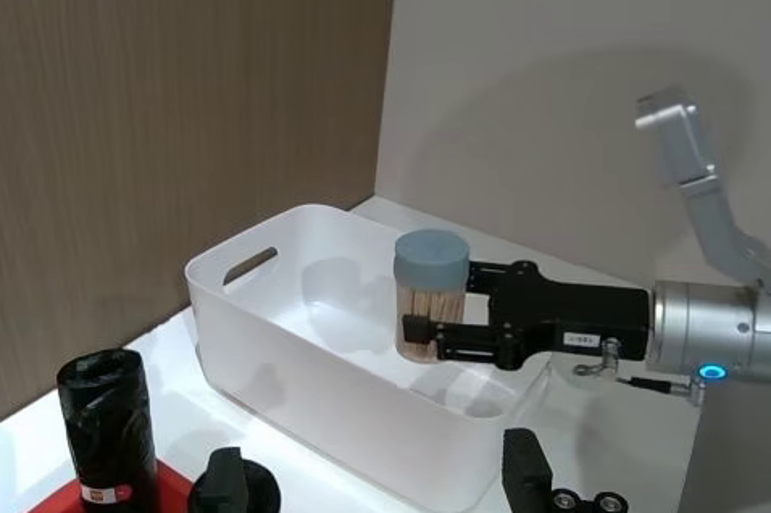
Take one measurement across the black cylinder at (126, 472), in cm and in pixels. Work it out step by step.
Physical size: about 4.3 cm
Opposite edges: (79, 481), (156, 467)
Size in the image = sqrt((156 - 79)^2 + (481 - 467)^2) = 78 px
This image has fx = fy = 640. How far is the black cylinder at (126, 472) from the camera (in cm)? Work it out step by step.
Distance = focal length * physical size / size in the image = 640 * 4.3 / 78 = 35.3 cm
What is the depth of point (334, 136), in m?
0.826
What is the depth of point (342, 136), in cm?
84.5
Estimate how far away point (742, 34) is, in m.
0.631
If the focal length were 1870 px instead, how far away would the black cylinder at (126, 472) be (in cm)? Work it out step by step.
Distance = focal length * physical size / size in the image = 1870 * 4.3 / 78 = 103.1 cm
